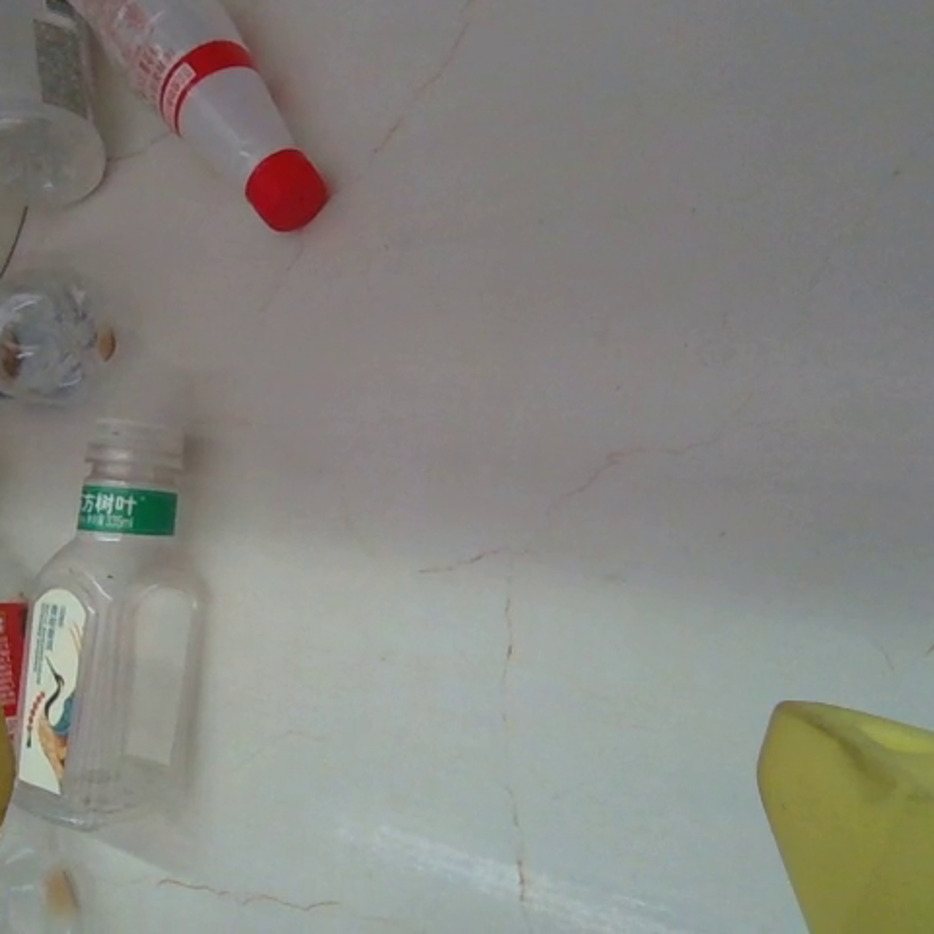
- Name the smaller of the two real objects: the red cap @ (287, 189) or the blue-labelled bottle @ (26, 339).
- the red cap
- Answer right or left: where is the green label @ (117, 510) relative to the red cap @ (287, 189) in the photo?
- left
- Is the red cap @ (287, 189) to the left or right of the blue-labelled bottle @ (26, 339) in the image?
- right
